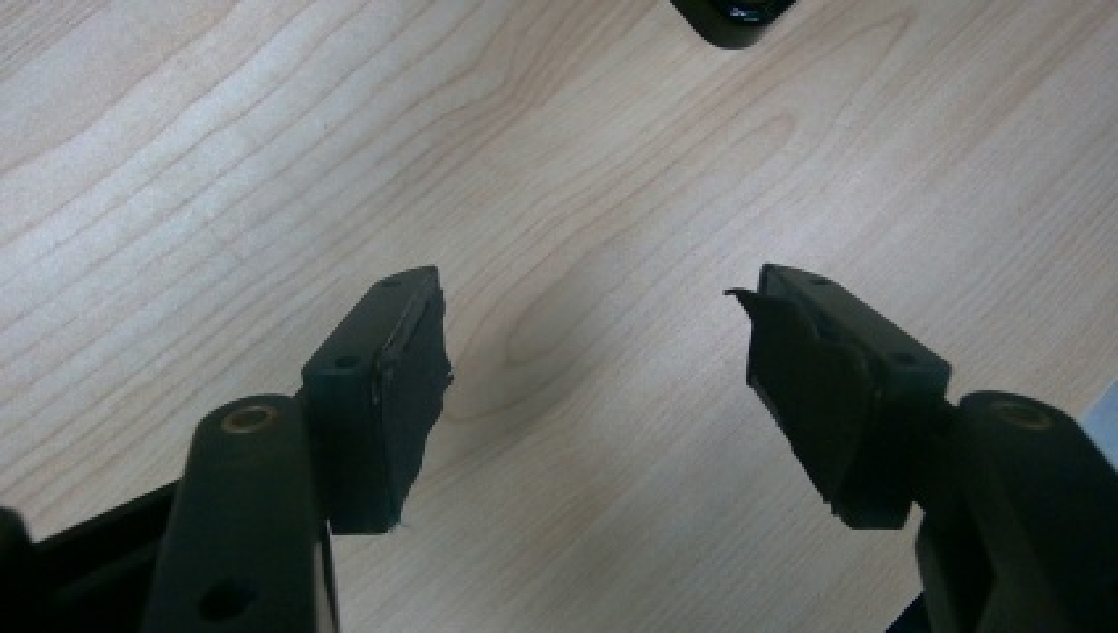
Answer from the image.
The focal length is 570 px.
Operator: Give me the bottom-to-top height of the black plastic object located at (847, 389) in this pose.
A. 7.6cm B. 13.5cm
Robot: A. 7.6cm
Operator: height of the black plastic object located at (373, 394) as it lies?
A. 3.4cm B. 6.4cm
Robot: B. 6.4cm
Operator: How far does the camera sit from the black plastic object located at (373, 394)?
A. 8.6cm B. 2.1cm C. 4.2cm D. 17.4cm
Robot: A. 8.6cm
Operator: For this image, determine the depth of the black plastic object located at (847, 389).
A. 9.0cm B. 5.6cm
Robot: A. 9.0cm
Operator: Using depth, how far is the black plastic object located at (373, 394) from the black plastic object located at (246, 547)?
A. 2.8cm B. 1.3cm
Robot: A. 2.8cm
